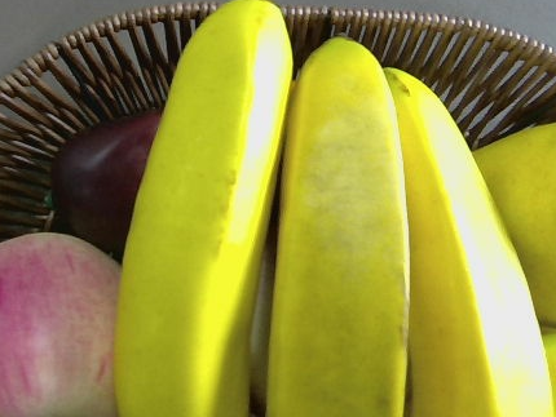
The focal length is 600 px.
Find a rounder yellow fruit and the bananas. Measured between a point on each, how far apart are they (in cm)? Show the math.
Rounder yellow fruit: pixel (546, 217), depth ≈ 20.1 cm
Bananas: pixel (340, 243), depth ≈ 17.3 cm
Difference across the image ≈ 7.6 cm
Depth difference = 20.1 - 17.3 = 2.8 cm
Distance = sqrt(difference across the image^2 + depth difference^2) = sqrt(7.6^2 + 2.8^2) = 8.1 cm
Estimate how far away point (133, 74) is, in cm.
25.7
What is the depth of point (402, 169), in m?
0.185
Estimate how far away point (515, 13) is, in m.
0.284
